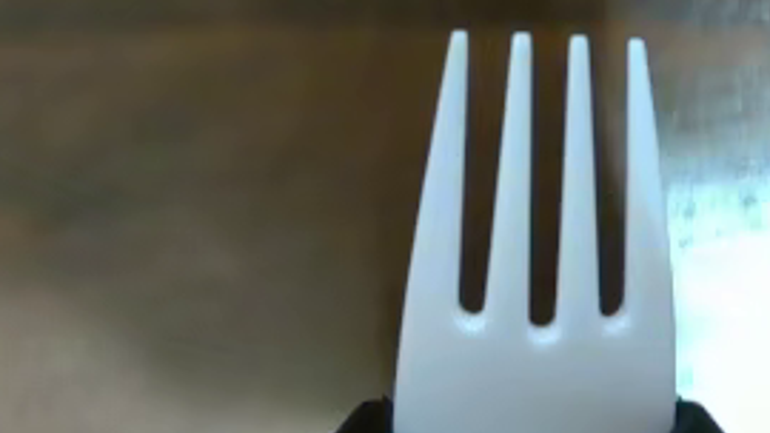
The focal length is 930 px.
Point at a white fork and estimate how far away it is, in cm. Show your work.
Pixel: (531, 405)
Endpoints: (404, 330), (672, 343)
Size in pixels = sqrt((672 - 404)^2 + (343 - 330)^2) = 268 px
Physical size ≈ 2.3 cm
Depth = focal length * physical size / size in pixels = 930 * 2.3 / 268 = 8.0 cm
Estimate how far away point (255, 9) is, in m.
0.085
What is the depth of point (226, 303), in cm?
9.6
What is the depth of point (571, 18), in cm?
8.6
